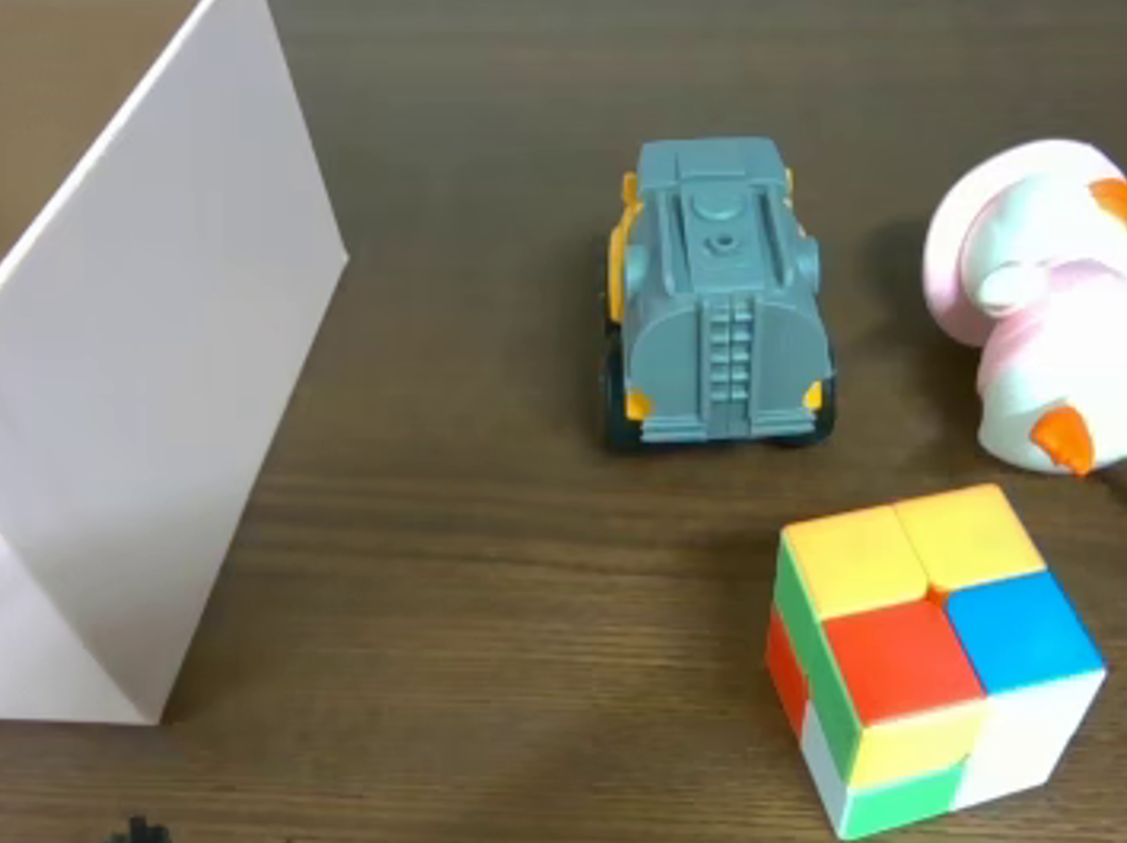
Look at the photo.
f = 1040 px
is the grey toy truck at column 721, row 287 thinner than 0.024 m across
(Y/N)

N

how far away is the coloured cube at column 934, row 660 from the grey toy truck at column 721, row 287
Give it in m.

0.100 m

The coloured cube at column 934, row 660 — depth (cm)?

19.6 cm

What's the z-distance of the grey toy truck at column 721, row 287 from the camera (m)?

0.242 m

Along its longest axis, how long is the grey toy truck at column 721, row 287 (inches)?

3.2 in

